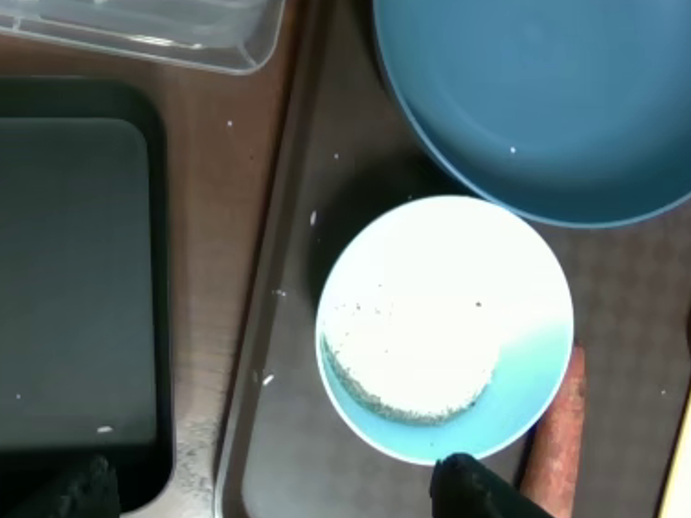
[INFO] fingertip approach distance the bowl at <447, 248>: 0.199 meters.
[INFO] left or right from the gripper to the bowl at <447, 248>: Right.
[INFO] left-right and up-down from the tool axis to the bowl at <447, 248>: Right 0.087 meters and down 0.046 meters.
